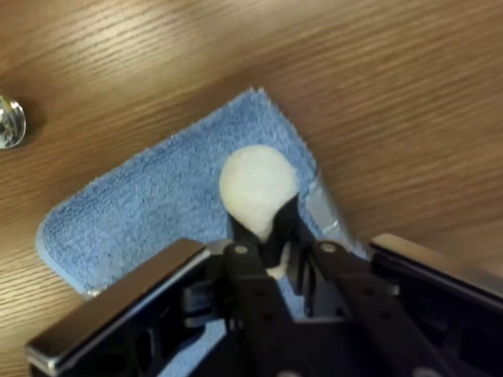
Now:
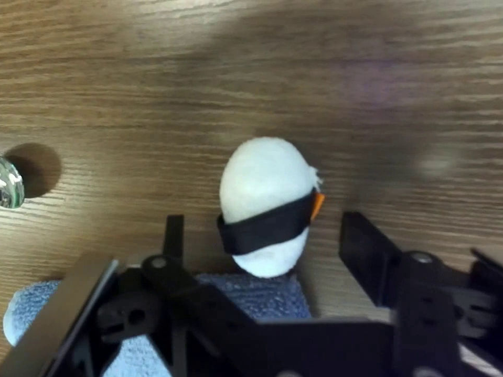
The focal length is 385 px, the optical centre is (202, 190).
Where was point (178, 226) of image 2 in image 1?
on the gripper
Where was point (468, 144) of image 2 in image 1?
out of view
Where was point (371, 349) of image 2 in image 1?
on the gripper
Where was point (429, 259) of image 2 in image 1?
on the gripper
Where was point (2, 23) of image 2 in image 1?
out of view
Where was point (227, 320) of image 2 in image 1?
on the gripper
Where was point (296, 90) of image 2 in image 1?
out of view
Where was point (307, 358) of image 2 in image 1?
on the gripper
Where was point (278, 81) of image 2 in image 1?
out of view
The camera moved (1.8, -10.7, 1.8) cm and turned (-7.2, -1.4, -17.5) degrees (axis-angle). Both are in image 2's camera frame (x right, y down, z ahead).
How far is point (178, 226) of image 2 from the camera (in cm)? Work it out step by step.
Same point in image 1: it moves with the camera, so can't triangulate
Estimated depth ≈ 14.8 cm
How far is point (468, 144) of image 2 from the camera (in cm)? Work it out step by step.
Same point in image 1: out of view, so can't triangulate
Estimated depth ≈ 15.6 cm
